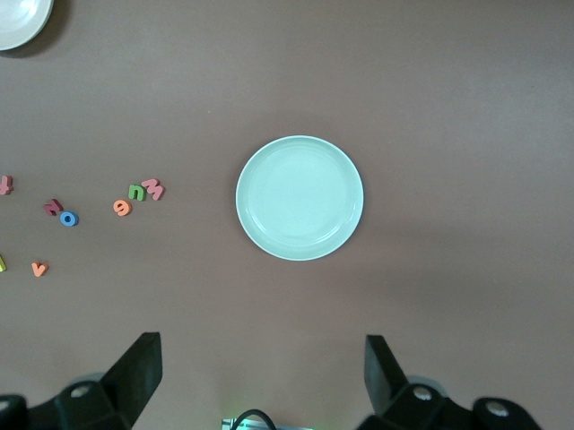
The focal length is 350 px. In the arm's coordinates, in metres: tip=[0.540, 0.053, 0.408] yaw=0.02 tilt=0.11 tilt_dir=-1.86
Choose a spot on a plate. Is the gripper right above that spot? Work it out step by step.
Plate: pixel (300, 185)
Where the gripper would land: (288, 199)
Error right in the picture ≈ 0.019 m
Error up in the picture ≈ 0.022 m
Picture right, in the arm's axes = (cos(yaw), sin(yaw)) = (cos(0.02), sin(0.02)) = (1.000, 0.020)
Picture up, in the arm's axes = (-sin(yaw), cos(yaw)) = (-0.020, 1.000)
Move = error right · picture right + error up · picture up = 0.019 · (1.000, 0.020) + 0.022 · (-0.020, 1.000) = (0.019, 0.022) m
New position = tip + move = (0.540, 0.053) + (0.019, 0.022) = (0.559, 0.075) m
Length of the move = √(0.019² + 0.022²) = 0.029 m
Lined up (within 0.02 m)? 0.029 ≥ 0.02, so no
